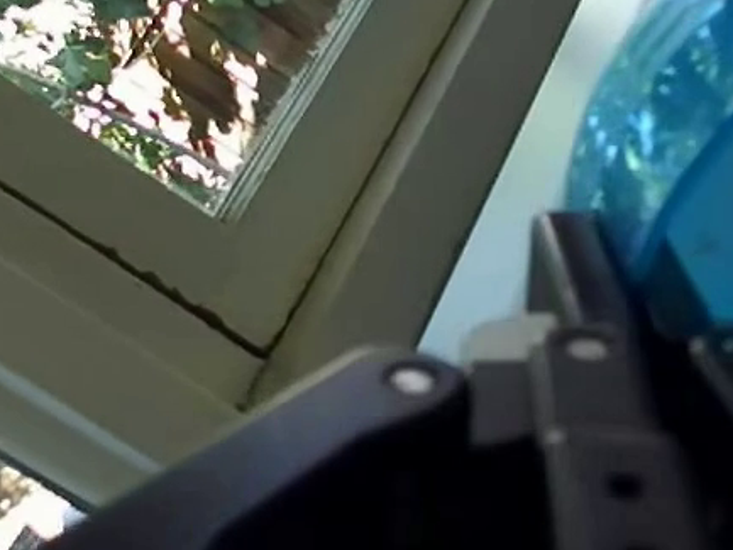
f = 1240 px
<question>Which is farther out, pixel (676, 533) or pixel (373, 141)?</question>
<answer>Pixel (373, 141)</answer>
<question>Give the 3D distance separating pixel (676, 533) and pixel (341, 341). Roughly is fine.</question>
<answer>Approx. 49 centimetres</answer>
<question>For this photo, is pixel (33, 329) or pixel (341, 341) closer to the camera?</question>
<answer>Pixel (33, 329)</answer>
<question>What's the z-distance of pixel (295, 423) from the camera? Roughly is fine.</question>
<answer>Approx. 12 centimetres</answer>
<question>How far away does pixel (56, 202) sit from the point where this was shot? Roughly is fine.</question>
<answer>Approx. 57 centimetres</answer>
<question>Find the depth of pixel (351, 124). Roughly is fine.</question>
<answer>Approx. 65 centimetres</answer>
